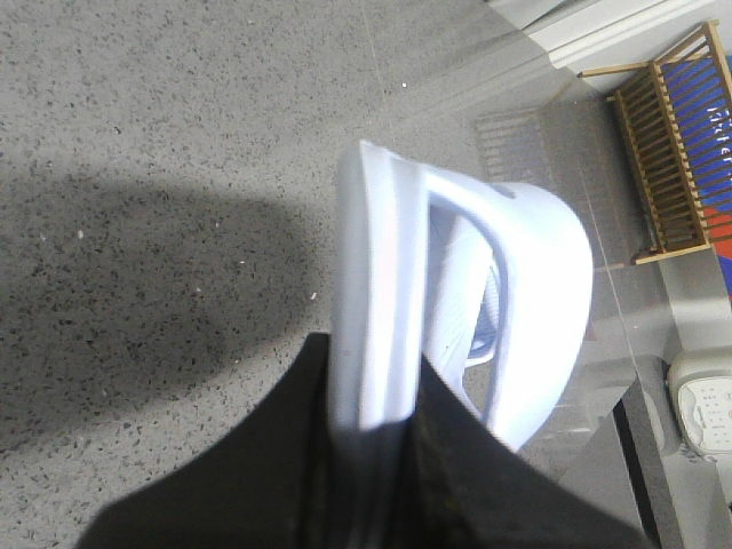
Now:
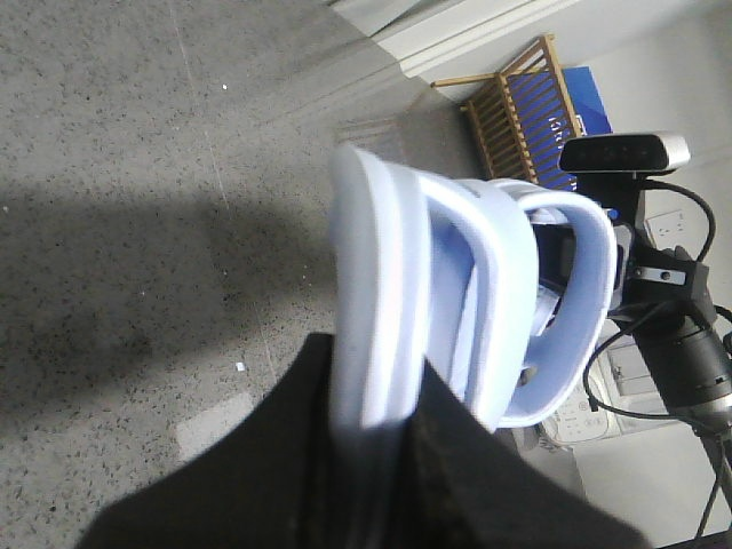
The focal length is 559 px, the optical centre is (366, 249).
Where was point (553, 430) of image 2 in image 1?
[697, 437]
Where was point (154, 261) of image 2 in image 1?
hidden
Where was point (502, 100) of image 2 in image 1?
[655, 89]
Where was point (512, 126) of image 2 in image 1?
[666, 117]
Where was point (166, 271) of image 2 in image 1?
hidden
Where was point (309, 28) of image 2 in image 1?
[469, 25]
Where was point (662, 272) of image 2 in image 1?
out of view
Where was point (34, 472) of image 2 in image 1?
hidden
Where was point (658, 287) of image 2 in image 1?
out of view
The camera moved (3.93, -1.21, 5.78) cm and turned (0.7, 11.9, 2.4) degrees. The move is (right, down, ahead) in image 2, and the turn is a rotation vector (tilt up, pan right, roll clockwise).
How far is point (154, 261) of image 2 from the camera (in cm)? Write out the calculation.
In image 1: hidden, so can't triangulate
Depth: about 35.8 cm
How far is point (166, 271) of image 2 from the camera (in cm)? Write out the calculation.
In image 1: hidden, so can't triangulate
Depth: about 36.5 cm
